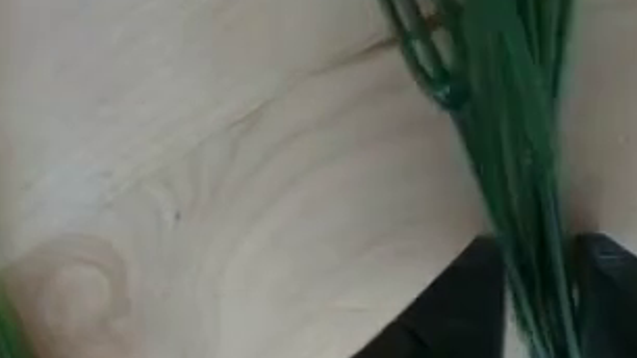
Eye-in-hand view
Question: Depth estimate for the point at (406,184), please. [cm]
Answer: Around 10.6 centimeters.

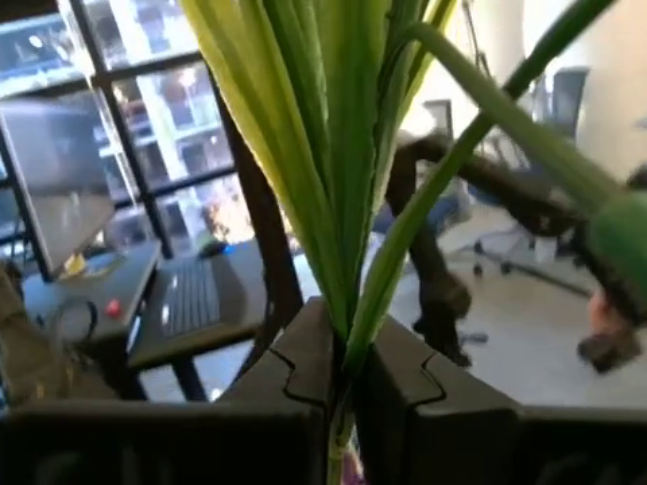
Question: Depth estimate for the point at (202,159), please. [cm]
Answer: Around 282.9 centimeters.

